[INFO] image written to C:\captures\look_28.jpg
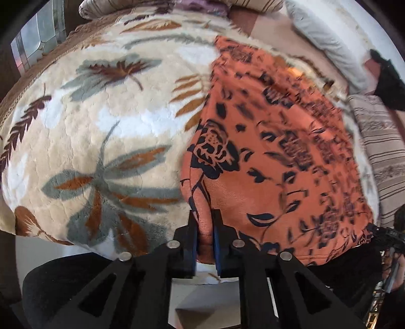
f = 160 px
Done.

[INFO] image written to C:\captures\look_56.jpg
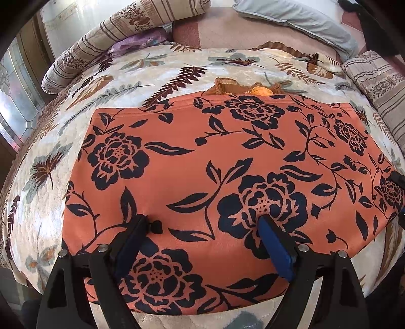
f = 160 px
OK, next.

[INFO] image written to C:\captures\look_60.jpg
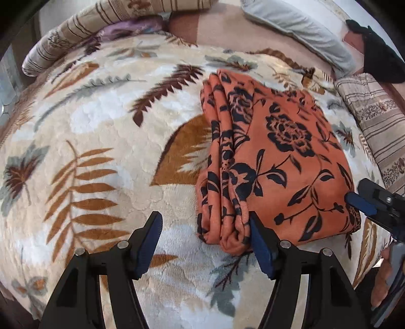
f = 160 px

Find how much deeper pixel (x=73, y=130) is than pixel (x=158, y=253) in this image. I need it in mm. Approx. 43 mm.
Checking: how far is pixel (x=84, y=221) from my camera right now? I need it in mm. Approx. 114 mm.
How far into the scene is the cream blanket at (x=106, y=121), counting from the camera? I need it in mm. Approx. 178 mm.
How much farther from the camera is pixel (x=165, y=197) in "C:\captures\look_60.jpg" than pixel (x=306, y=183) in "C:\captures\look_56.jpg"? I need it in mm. 32 mm.
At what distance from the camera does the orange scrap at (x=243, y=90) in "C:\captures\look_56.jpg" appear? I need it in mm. Approx. 223 mm.
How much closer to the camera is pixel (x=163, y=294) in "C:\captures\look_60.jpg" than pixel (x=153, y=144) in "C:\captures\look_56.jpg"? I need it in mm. 53 mm.
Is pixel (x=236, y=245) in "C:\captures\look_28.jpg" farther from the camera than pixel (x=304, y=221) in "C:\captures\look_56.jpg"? No.
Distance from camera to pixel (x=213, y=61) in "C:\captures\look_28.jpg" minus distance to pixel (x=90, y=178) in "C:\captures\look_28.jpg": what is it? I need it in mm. Approx. 118 mm.
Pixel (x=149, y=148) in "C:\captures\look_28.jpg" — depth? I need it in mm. Approx. 140 mm.
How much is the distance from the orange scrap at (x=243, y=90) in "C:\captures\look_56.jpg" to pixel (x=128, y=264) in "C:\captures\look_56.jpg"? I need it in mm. Approx. 266 mm.
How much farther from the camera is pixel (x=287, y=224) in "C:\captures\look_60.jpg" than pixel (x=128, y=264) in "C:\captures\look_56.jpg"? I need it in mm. 42 mm.
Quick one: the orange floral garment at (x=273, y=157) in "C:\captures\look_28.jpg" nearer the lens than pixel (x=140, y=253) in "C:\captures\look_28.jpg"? No.
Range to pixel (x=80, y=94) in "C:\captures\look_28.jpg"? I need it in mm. Approx. 138 mm.
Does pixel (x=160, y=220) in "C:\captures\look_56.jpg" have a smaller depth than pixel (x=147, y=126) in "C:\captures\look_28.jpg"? Yes.
